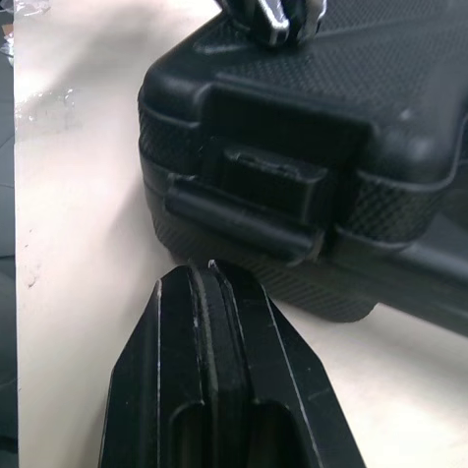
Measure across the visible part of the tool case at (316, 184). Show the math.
Physical size ≈ 6.6 cm
Edges: (316, 35), (316, 313)
Size in pixels = 313 - 35 = 278 px
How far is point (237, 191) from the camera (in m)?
0.083
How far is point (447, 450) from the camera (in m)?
0.083
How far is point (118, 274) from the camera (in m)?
0.125
